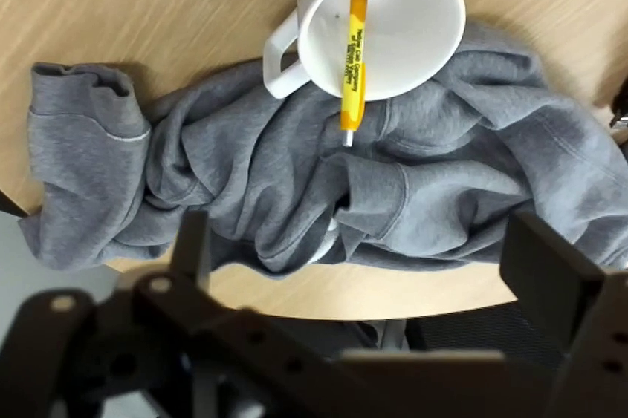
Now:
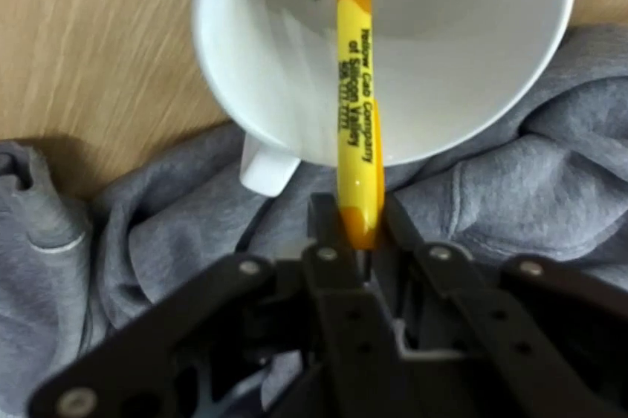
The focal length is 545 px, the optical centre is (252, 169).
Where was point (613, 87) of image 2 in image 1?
[471, 56]
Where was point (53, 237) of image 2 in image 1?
[131, 130]
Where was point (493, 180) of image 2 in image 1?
[408, 103]
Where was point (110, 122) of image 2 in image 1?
[170, 56]
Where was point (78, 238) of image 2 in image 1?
[146, 132]
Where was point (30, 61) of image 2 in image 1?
[129, 12]
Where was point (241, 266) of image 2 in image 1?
on the gripper
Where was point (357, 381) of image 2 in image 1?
on the gripper
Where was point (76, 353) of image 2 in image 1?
[126, 216]
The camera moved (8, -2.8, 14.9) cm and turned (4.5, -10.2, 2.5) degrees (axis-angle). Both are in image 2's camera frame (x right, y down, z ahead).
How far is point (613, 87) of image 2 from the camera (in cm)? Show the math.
Same point in image 1: (471, 56)
Lens distortion: small
With the camera's turn undone = (471, 56) rotated by (-4.5, 10.2, -2.5) degrees = (585, 79)
Disparity in x = 585 − 613 = -28 px
Pixels from centre = 585 − 252 = 333 px
Depth = (focal length × move right − pixels from centre × move ahead) / disparity = (545 × 8 − 333 × 14.9) / (-28) = (4360 − 4961.7) / (-28) = -601.7 / (-28) = 21.5 cm
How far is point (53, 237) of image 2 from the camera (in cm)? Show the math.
Same point in image 1: (131, 130)
Lens distortion: small
With the camera's turn undone = (131, 130) rotated by (-4.5, 10.2, -2.5) degrees = (230, 176)
Disparity in x = 230 − 53 = 177 px
Pixels from centre = 230 − 252 = -22 px
Depth = (focal length × move right − pixels from centre × move ahead) / disparity = (545 × 8 − (-22) × 14.9) / 177 = (4360 − (-327.8)) / 177 = 4687.8 / 177 = 26.5 cm
